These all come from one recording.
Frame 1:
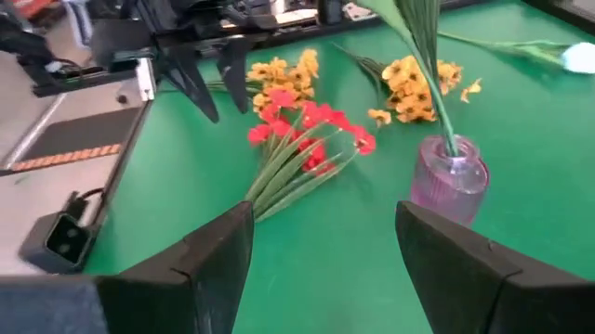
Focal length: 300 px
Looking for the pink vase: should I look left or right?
Right
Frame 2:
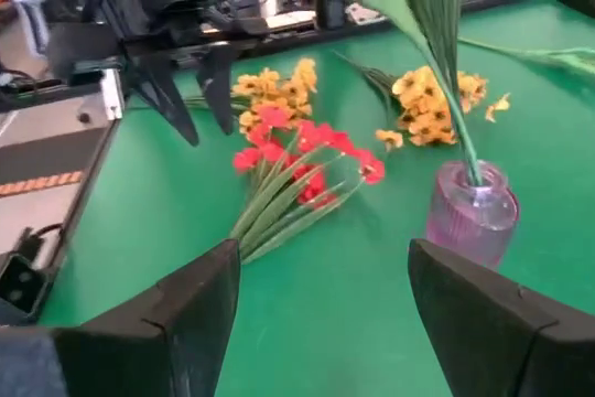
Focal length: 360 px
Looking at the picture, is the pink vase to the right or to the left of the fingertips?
Right
